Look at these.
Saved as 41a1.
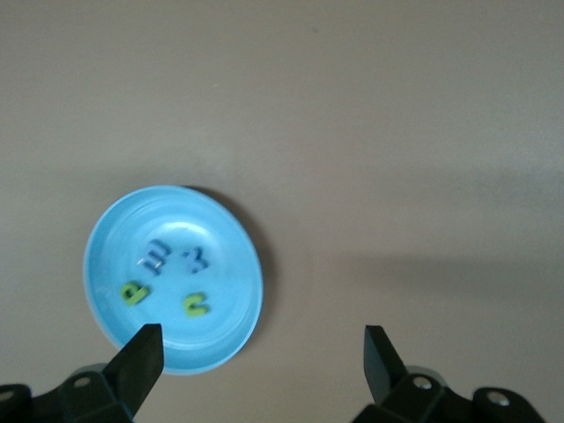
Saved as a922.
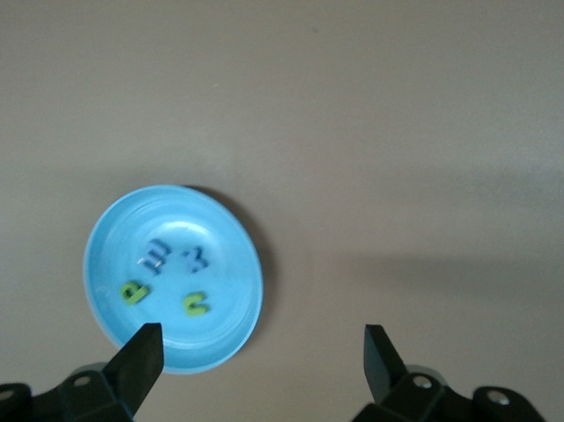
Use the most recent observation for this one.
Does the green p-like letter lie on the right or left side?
left
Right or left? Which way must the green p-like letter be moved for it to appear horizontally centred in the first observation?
right
